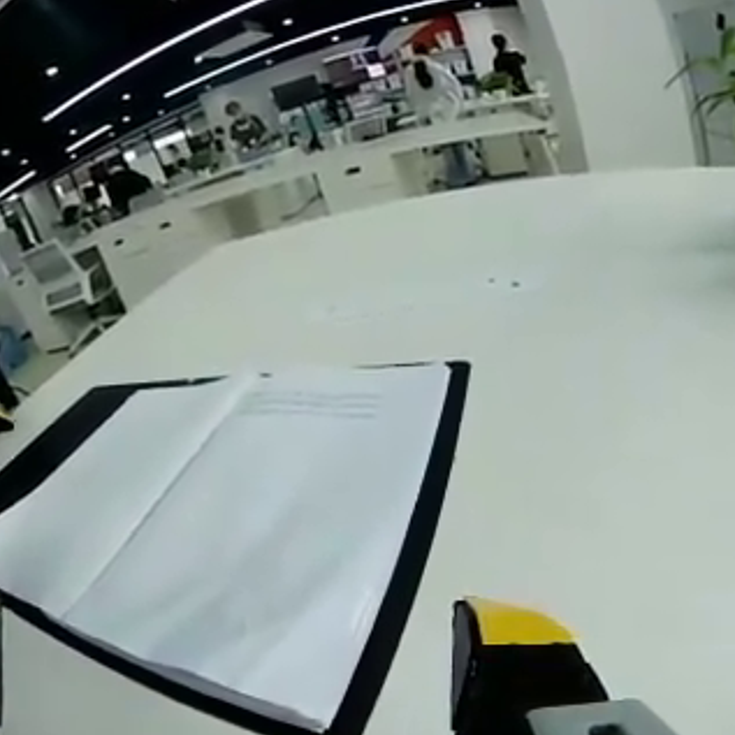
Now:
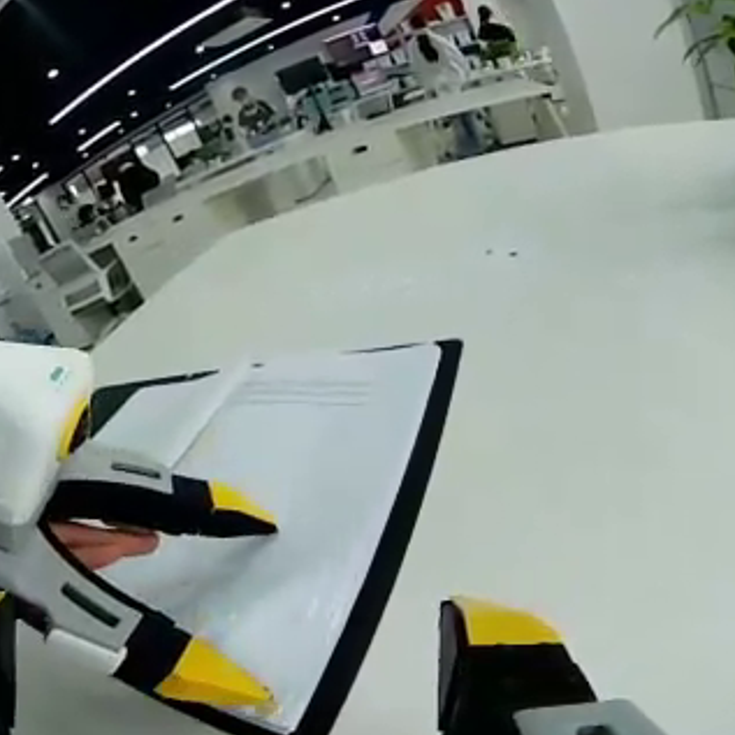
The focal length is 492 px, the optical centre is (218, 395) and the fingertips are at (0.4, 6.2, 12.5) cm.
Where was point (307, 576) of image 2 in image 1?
[329, 577]
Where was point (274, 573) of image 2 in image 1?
[294, 574]
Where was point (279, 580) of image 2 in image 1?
[299, 580]
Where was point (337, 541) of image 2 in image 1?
[357, 545]
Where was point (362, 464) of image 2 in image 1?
[379, 474]
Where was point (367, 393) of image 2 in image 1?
[379, 406]
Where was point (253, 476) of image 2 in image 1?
[269, 480]
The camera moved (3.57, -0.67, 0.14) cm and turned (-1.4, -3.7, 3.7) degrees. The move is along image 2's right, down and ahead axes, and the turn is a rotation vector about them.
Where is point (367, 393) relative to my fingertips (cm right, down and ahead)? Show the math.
Match in image 1: (379, 406)
Lens distortion: small
Without the rotation = (379, 406) rotated by (1.4, 3.7, -3.7) degrees = (415, 382)
Disparity in x = 415 − 367 = 48 px
Pixels from centre = 415 − 218 = 197 px
Depth = (focal length × move right − pixels from centre × move ahead) ÷ disparity = (492 × 3.57 − 197 × 0.14) ÷ 48 = (1756.44 − 27.58) ÷ 48 = 1728.86 ÷ 48 = 36.0 cm
Right of the camera ≈ 11.3 cm
Down from the camera ≈ -0.2 cm
From the fingertips = (right, down, depth) − fingertips = (11.3, -0.2, 36.0) − (0.4, 6.2, 12.5) = (10.9, -6.4, 23.5) cm
Between the fingers? no
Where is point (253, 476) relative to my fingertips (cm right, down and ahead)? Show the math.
Match in image 1: (269, 480)
Lens distortion: small
Without the rotation = (269, 480) rotated by (1.4, 3.7, -3.7) degrees = (306, 464)
Disparity in x = 306 − 253 = 53 px
Pixels from centre = 306 − 218 = 88 px
Depth = (focal length × move right − pixels from centre × move ahead) ÷ disparity = (492 × 3.57 − 88 × 0.14) ÷ 53 = (1756.44 − 12.32) ÷ 53 = 1744.12 ÷ 53 = 32.9 cm
Right of the camera = (x − centre x) × depth ÷ focal length = (253 − 218) × 32.9 ÷ 492 = 2.3 cm
Down from the camera = (y − centre y) × depth ÷ focal length = (476 − 395) × 32.9 ÷ 492 = 5.4 cm
From the fingertips = (right, down, depth) − fingertips = (2.3, 5.4, 32.9) − (0.4, 6.2, 12.5) = (1.9, -0.8, 20.4) cm
Between the fingers? no
